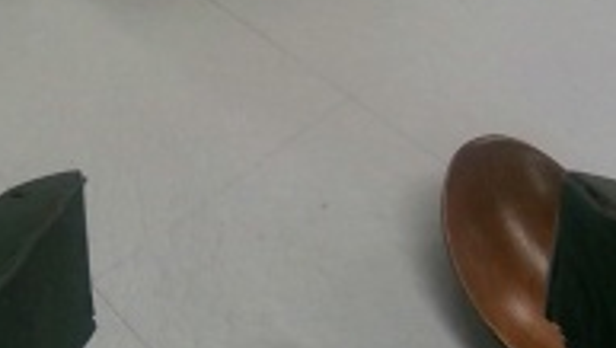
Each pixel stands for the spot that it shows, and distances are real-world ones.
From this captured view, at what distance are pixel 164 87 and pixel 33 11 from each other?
0.199 feet

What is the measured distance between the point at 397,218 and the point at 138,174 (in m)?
0.071

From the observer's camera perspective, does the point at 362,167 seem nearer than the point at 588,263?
No

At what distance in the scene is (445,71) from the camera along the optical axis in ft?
0.717

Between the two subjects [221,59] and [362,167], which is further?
[221,59]

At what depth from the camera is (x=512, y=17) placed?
0.776 ft

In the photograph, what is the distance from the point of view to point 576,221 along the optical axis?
0.092 m

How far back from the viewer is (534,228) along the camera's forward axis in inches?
6.40

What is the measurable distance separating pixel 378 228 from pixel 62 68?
0.110m

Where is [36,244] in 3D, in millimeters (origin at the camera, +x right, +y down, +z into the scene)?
(-31, 8, 77)

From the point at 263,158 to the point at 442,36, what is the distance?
77mm

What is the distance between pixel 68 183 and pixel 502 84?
157 millimetres

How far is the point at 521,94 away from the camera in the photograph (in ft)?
0.702

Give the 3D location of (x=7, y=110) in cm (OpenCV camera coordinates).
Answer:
(-8.9, -1.9, 20.1)

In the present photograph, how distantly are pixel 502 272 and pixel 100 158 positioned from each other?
0.110 m

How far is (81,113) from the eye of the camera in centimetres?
20.1

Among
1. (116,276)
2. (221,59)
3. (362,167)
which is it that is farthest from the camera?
(221,59)

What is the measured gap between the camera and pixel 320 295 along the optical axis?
16.8 centimetres

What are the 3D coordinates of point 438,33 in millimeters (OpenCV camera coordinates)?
(42, -46, 230)

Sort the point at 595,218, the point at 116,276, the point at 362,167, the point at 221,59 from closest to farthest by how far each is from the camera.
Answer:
the point at 595,218 < the point at 116,276 < the point at 362,167 < the point at 221,59

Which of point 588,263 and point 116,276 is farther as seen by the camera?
point 116,276

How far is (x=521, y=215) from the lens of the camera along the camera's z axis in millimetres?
164

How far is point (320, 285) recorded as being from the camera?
170mm
